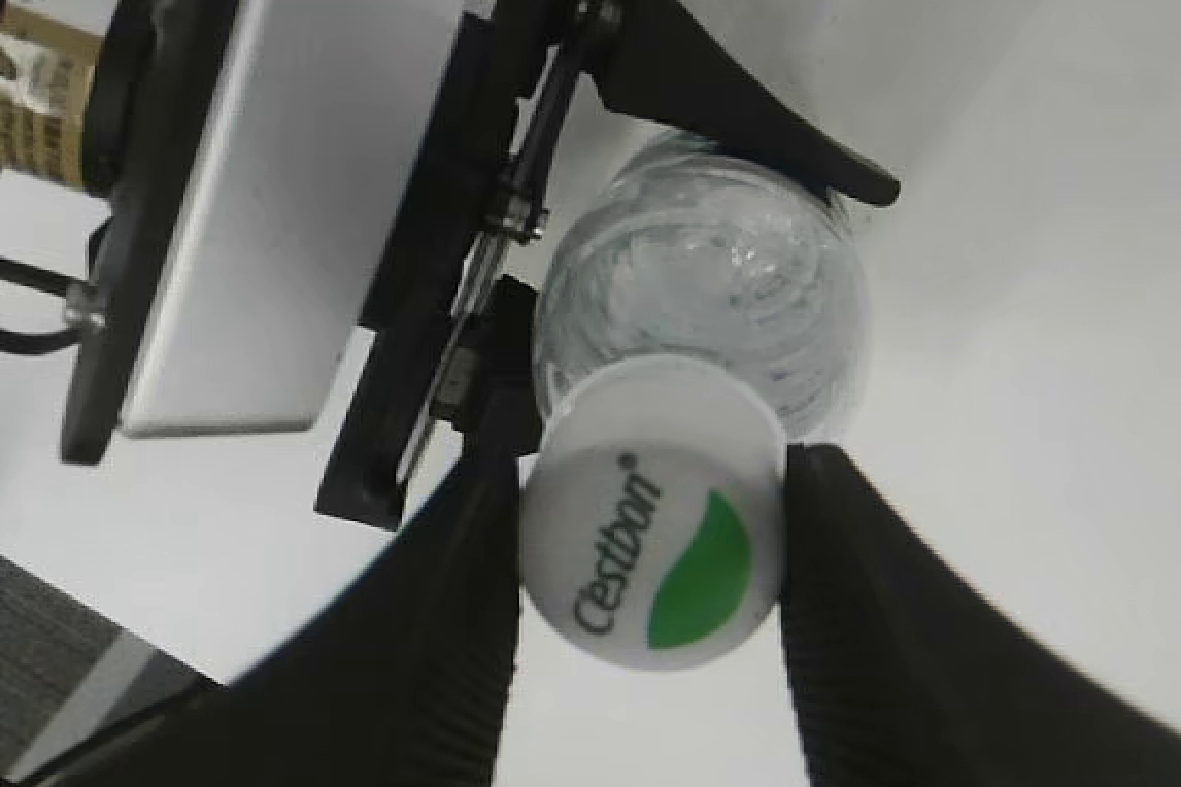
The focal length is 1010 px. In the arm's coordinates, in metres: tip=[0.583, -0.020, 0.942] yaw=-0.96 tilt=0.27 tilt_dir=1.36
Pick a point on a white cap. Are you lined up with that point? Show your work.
White cap: pixel (654, 542)
Spot straight below the gripper: (655, 521)
Offset right in the picture ≈ 0.001 m
Offset up in the picture ≈ -0.001 m
Picture right, in the arm's axes = (cos(yaw), sin(yaw)) = (cos(-0.96), sin(-0.96)) = (0.574, -0.819)
Picture up, in the arm's axes = (-sin(yaw), cos(yaw)) = (0.819, 0.574)
Move = offset right × picture right + offset up × picture up = 0.001 × (0.574, -0.819) + (-0.001) × (0.819, 0.574) = (0.000, -0.001) m
Target = tip + move = (0.583, -0.020) + (0.000, -0.001) = (0.583, -0.021) m
Length of the move = √(0.000² + (-0.001)²) = 0.001 m
Lined up (within 0.02 m)? 0.001 < 0.02, so yes
